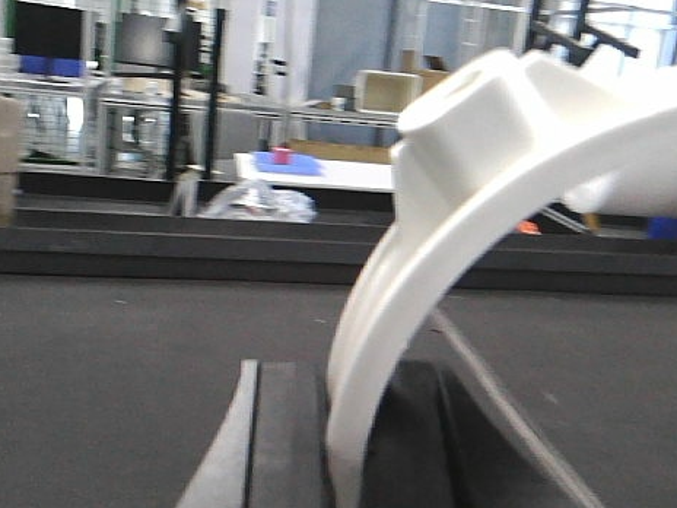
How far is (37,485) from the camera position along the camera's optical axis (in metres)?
0.648

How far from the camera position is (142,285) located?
3.814ft

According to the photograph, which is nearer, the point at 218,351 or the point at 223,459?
the point at 223,459

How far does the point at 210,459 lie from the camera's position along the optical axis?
8.8 centimetres

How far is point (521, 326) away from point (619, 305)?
0.876ft

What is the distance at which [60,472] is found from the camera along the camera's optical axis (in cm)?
66.7

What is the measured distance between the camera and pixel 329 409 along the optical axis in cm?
9.6

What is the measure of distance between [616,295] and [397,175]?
1328 mm

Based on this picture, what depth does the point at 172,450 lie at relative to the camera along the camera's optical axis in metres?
0.724

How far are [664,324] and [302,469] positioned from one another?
125.1 centimetres

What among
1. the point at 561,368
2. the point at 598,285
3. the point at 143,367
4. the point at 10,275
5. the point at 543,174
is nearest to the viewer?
the point at 543,174

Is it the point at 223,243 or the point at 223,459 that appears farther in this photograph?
the point at 223,243

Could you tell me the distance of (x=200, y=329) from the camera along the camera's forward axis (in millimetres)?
1007

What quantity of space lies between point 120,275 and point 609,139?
1.162 meters

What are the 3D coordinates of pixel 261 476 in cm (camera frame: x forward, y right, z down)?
(8.5, -0.9, 2.5)

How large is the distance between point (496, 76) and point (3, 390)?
0.819m

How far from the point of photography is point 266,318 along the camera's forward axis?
1.062 m

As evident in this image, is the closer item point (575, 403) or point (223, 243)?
point (575, 403)

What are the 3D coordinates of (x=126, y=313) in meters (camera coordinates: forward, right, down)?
(1.041, -0.301, 0.084)

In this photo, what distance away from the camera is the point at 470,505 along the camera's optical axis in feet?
0.264

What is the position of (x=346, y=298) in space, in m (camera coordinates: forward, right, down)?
(1.174, 0.013, 0.072)

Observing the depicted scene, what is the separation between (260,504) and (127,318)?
985 millimetres

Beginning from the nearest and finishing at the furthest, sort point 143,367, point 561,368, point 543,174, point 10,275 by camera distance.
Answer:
point 543,174, point 143,367, point 561,368, point 10,275
